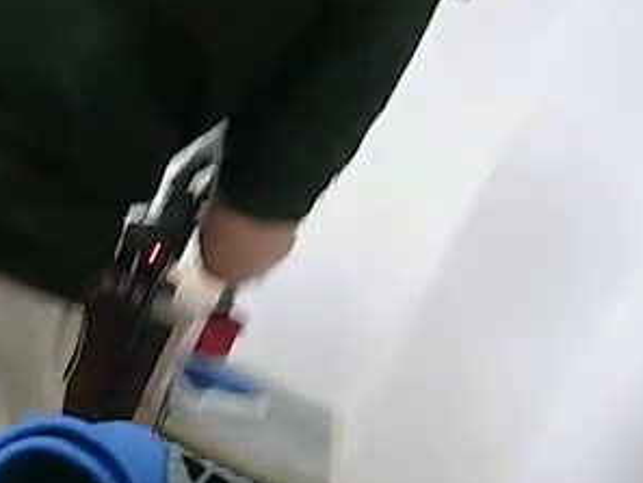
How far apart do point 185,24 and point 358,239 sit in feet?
3.85

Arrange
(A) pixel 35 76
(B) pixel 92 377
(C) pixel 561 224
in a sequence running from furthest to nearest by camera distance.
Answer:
1. (C) pixel 561 224
2. (B) pixel 92 377
3. (A) pixel 35 76

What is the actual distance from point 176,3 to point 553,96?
3.590ft

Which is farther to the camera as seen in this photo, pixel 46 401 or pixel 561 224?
pixel 561 224

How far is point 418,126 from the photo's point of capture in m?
1.79

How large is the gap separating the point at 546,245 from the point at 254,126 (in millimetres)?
785

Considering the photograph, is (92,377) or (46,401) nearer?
(46,401)

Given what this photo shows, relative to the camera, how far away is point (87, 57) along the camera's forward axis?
657 millimetres

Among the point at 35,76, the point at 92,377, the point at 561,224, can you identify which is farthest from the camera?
the point at 561,224

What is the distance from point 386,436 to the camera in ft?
5.36

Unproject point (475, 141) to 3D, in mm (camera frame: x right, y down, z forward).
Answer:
(258, -168, 1724)

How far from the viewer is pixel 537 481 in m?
1.23

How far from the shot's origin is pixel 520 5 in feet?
5.68

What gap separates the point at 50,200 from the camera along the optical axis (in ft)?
2.27

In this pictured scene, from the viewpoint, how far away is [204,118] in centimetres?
74.2

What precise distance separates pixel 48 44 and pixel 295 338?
1.19 meters

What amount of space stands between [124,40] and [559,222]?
930 mm

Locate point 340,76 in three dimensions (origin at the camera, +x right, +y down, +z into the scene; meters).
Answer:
(0.014, -0.123, 0.749)

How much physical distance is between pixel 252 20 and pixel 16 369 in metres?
0.30

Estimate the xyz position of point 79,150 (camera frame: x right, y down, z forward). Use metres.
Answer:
(-0.170, -0.064, 0.680)

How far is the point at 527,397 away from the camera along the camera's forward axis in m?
1.33

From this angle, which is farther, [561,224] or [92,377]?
[561,224]

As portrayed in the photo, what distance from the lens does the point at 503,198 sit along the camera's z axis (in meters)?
1.65
